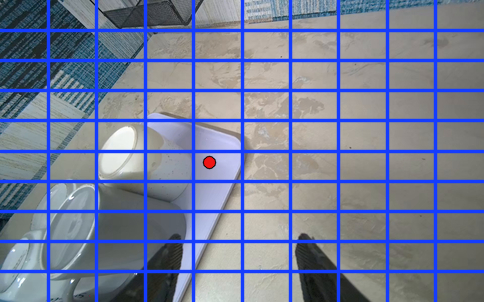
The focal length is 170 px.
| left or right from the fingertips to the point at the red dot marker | left |
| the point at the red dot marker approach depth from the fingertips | 0.17 meters |
